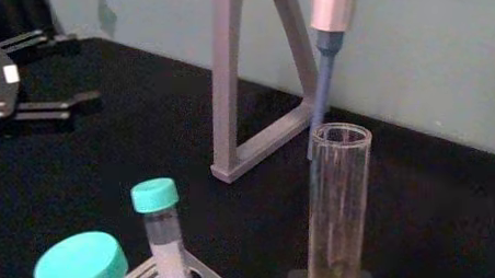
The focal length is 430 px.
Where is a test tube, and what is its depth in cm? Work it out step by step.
Position in the image: (335, 206)
Endpoints: (308, 245), (361, 248)
Span in pixels = √((361 - 308)² + (248 - 245)²) = 53 px
True span ≈ 1.6 cm
Distance from the camera = focal length × true span / span in pixels = 430 × 1.6 / 53 = 13.0 cm
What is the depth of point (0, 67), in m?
0.339
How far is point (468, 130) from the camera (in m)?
0.435
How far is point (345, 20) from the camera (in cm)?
27.3
